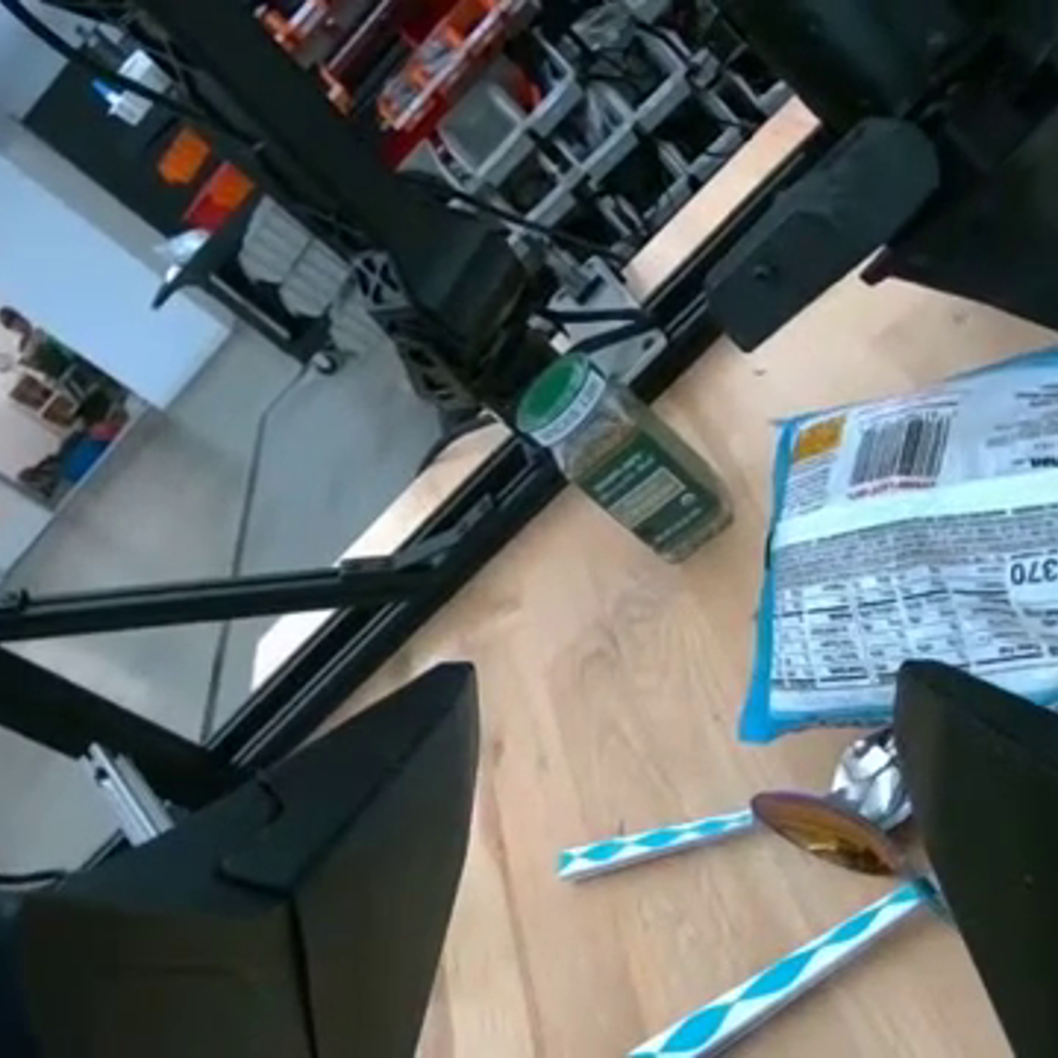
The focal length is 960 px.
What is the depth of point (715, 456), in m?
0.505
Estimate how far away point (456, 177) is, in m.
2.042
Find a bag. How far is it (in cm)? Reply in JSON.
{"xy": [971, 486], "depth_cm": 26.4}
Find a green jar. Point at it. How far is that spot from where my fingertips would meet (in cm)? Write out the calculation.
Where the fingertips would meet: at (684, 697), depth ≈ 10.9 cm
Green jar: at (636, 468), depth ≈ 43.8 cm
Ahead = object depth − fingertip depth = 43.8 − 10.9 = 32.9 cm
Right of the fingertips ≈ 1.0 cm
Down from the fingertips ≈ -4.9 cm
Straight-line distance = √(ahead² + right² + down²) = √(32.9² + 1.0² + (-4.9)²) = 33.3 cm
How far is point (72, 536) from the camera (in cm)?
505.5
